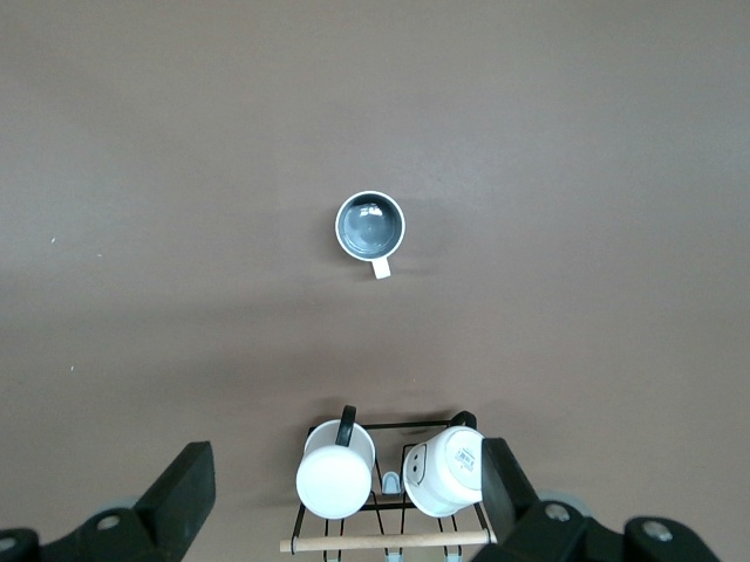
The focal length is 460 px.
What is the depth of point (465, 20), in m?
0.59
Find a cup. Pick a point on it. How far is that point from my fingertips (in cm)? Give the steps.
Where the fingertips would meet: pixel (348, 447), depth ≈ 16.4 cm
Cup: pixel (370, 226), depth ≈ 59.9 cm
Ahead = object depth − fingertip depth = 59.9 − 16.4 = 43.5 cm
Right of the fingertips ≈ 0.1 cm
Down from the fingertips ≈ -13.4 cm
Straight-line distance = √(ahead² + right² + down²) = √(43.5² + 0.1² + (-13.4)²) = 45.5 cm
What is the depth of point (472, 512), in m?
0.66
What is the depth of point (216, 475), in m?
0.67
